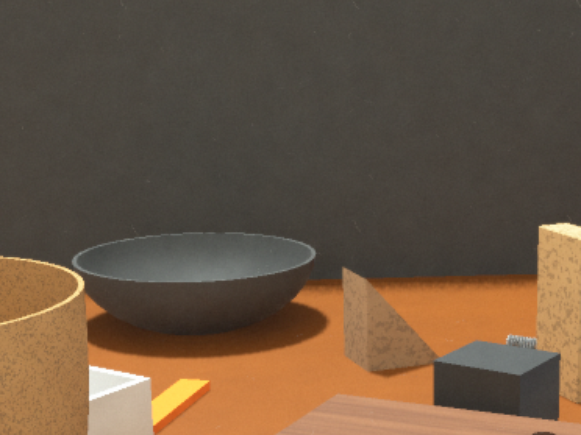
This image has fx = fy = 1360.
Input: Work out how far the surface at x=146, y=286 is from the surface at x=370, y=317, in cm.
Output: Roughly 15.6cm.
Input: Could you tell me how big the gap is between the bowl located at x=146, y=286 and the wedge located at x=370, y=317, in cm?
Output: Roughly 5.6cm.
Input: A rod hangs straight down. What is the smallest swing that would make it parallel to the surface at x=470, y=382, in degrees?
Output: Roughly 0 degrees.
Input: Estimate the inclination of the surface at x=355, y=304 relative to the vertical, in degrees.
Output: Roughly 0 degrees.
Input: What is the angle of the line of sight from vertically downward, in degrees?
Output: Roughly 80 degrees.
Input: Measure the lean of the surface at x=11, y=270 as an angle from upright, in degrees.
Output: Roughly 0 degrees.
